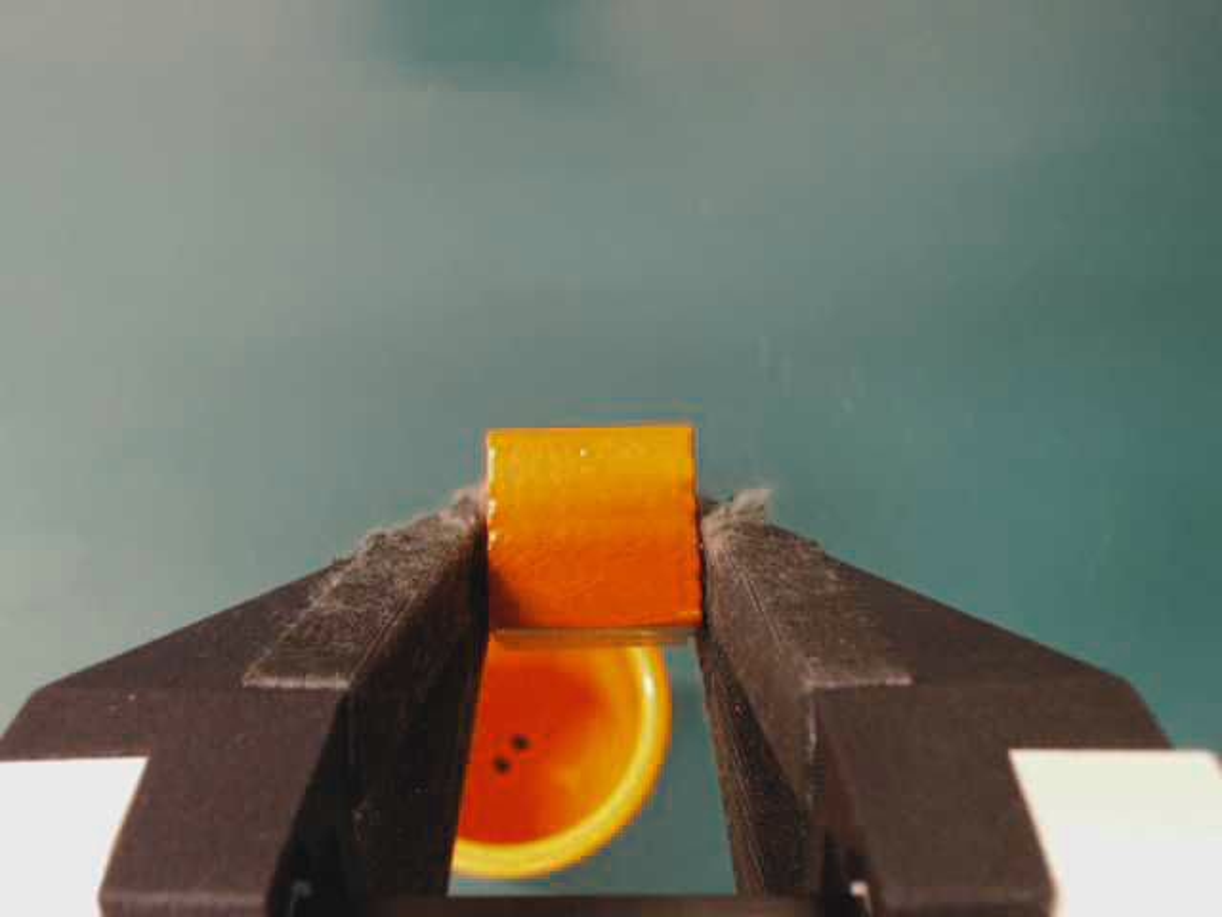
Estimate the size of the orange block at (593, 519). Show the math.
Actual span ≈ 2.6 cm
Endpoints: (591, 428), (596, 642)
Apparent span = √((596 - 591)² + (642 - 428)²) = 214 px
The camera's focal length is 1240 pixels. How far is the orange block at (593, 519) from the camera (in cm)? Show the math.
Depth = focal length × actual span / apparent span = 1240 × 2.6 / 214 = 15.1 cm
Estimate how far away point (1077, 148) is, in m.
0.368
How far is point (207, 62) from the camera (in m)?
0.360
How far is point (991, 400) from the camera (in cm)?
32.9
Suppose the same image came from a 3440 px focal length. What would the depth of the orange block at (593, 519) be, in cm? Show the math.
Depth = focal length × actual span / apparent span = 3440 × 2.6 / 214 = 41.8 cm
